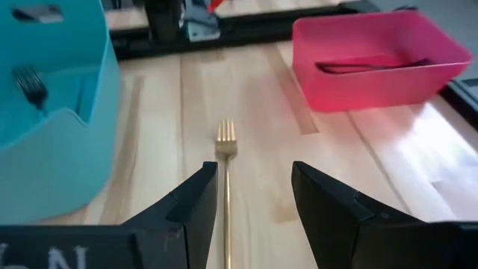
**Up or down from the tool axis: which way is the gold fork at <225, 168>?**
It's down.

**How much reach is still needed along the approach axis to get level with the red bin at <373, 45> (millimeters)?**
309 millimeters in the pointing direction.

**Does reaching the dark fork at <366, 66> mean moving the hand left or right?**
Going by the photo, right.

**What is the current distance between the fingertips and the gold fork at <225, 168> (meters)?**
roughly 0.160 meters

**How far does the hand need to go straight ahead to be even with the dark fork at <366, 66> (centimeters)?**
Approx. 28.9 centimeters.

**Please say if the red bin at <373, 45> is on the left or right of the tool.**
Looks like right.

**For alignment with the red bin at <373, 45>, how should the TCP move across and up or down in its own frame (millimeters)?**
The gripper should go 204 millimeters to the right and 51 millimeters up.

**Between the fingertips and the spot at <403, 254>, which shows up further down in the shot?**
The spot at <403, 254> is further down in the shot.

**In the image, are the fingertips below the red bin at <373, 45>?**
Yes.

